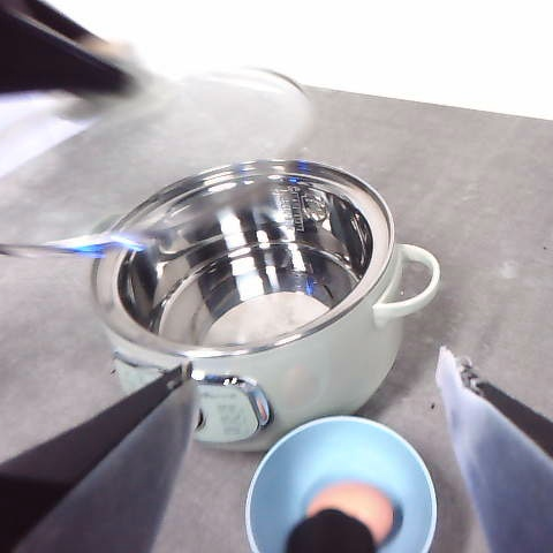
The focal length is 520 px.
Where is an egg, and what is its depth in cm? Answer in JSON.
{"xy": [348, 502], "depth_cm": 34.8}
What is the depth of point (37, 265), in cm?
62.8
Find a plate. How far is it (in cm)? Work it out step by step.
Pixel: (273, 485)
Endpoints: (250, 484), (433, 484)
Apparent size = 433 - 250 = 183 px
Real size ≈ 11.8 cm
Distance = focal length * real size / apparent size = 520 * 11.8 / 183 = 33.5 cm
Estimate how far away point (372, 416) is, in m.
0.433
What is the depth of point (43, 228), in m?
0.687
